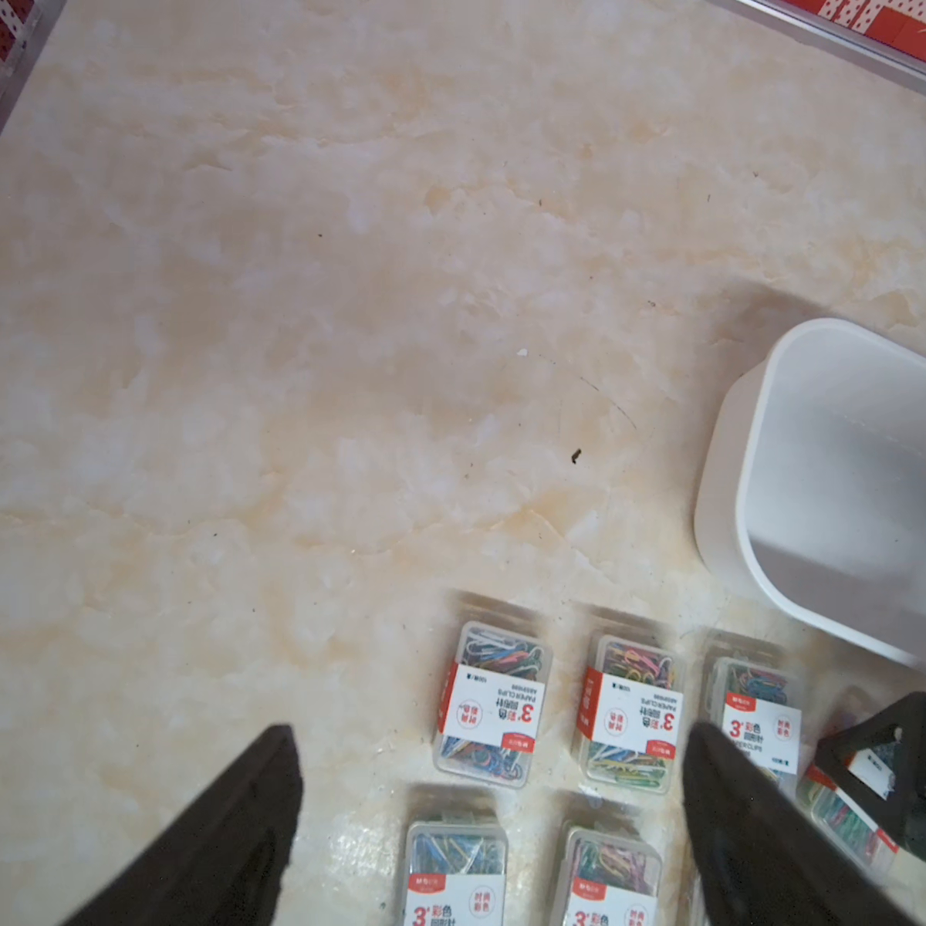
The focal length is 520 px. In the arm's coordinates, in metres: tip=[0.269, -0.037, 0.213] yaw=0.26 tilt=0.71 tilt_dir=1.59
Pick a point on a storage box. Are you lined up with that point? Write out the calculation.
Storage box: at (862, 496)
Spot straight below the gripper: (416, 635)
Gap right in the picture ≈ 0.300 m
Gap up in the picture ≈ 0.078 m
Picture right, in the arm's axes = (cos(yaw), sin(yaw)) = (cos(0.26), sin(0.26)) = (0.966, 0.257)
Picture up, in the arm's axes = (-sin(yaw), cos(yaw)) = (-0.257, 0.966)
Move = gap right × picture right + gap up × picture up = 0.300 × (0.966, 0.257) + 0.078 × (-0.257, 0.966) = (0.270, 0.152) m
Target = tip + move = (0.269, -0.037) + (0.270, 0.152) = (0.539, 0.115) m
Distance to move = √(0.270² + 0.152²) = 0.310 m
Lined up (within 0.02 m)? 0.310 ≥ 0.02, so no
